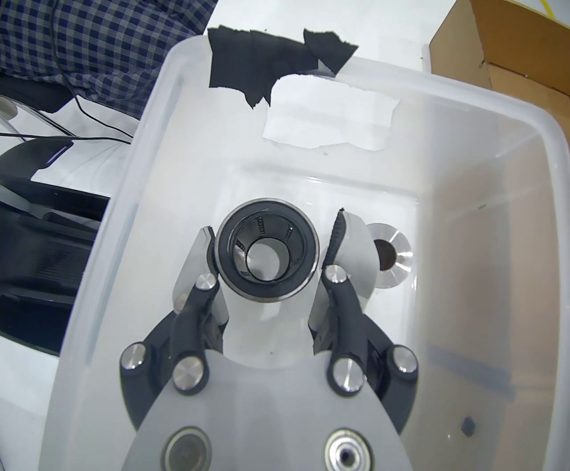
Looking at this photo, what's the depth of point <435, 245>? roughly 15.6 cm
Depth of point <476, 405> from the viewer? roughly 9.6 cm
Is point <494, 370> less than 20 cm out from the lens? yes
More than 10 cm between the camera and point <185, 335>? no
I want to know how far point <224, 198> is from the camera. roughly 18.2 cm
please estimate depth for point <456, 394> roughly 10.9 cm
